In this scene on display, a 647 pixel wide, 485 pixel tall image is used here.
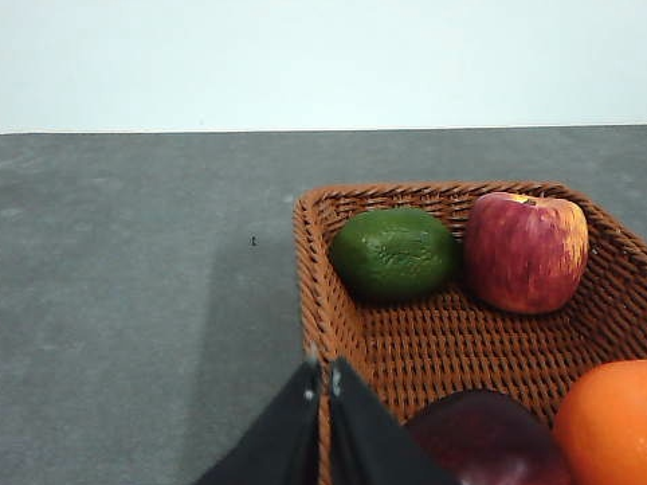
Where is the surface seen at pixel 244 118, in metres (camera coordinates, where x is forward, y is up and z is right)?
(0.738, 0.150, -0.095)

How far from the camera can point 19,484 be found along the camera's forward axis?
0.273 meters

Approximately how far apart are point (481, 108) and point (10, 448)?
0.637 m

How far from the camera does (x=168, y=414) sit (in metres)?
0.313

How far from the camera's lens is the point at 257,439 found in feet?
0.304

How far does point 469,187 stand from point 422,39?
1.161 ft

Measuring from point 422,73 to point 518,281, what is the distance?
0.447m

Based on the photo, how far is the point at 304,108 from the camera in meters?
0.738

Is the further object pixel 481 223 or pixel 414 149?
pixel 414 149

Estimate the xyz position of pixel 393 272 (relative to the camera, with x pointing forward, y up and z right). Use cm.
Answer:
(35.7, -1.7, 4.1)

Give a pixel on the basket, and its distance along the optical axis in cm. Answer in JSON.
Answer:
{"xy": [449, 347], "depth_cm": 34.5}

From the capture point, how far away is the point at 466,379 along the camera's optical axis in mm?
320

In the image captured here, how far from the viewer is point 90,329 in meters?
0.377

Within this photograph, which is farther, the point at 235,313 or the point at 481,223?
the point at 235,313

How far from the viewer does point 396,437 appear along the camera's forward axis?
94mm

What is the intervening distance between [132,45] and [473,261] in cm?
50.4

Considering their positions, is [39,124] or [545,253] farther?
[39,124]

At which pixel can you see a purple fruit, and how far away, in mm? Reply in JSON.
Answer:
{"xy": [491, 458], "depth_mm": 204}

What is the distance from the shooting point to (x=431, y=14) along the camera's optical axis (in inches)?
27.54
